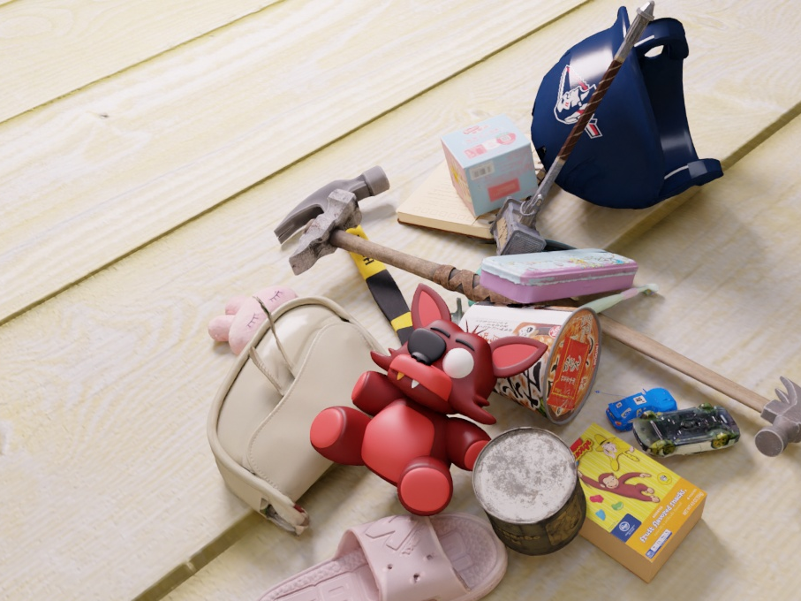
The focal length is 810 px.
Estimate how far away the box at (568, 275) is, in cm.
91.1
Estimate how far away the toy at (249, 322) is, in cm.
96.9
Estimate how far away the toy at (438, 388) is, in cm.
77.1
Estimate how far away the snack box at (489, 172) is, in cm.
104.7
